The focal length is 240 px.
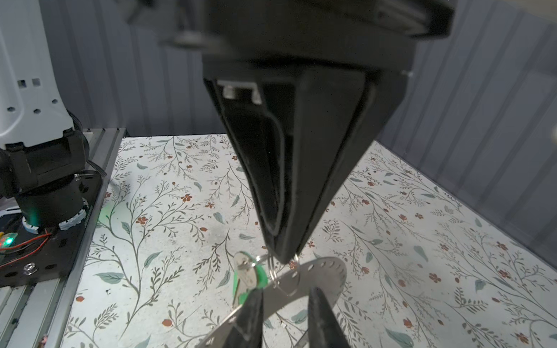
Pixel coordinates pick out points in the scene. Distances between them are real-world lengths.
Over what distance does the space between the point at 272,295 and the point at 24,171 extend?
1.060 ft

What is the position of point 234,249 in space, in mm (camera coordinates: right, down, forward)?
(-65, 105, 366)

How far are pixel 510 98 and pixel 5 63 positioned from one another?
76.1 cm

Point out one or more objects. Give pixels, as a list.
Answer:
- green tag (253, 277)

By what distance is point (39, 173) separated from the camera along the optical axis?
0.285 meters

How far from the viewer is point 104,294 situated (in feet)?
0.963

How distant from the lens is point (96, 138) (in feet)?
1.853

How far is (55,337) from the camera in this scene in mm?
256

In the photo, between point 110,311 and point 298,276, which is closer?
point 298,276

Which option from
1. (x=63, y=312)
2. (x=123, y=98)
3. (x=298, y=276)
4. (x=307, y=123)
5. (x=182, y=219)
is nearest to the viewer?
(x=307, y=123)

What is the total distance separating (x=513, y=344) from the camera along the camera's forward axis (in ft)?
0.981

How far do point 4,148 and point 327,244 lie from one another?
0.410 metres

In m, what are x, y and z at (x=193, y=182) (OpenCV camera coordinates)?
(-0.166, 0.014, 0.480)

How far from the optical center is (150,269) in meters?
0.325

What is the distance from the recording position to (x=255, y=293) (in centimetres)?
8.9

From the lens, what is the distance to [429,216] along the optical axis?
1.593ft

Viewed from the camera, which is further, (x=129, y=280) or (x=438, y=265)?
(x=438, y=265)

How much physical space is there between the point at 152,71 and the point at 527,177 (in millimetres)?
841
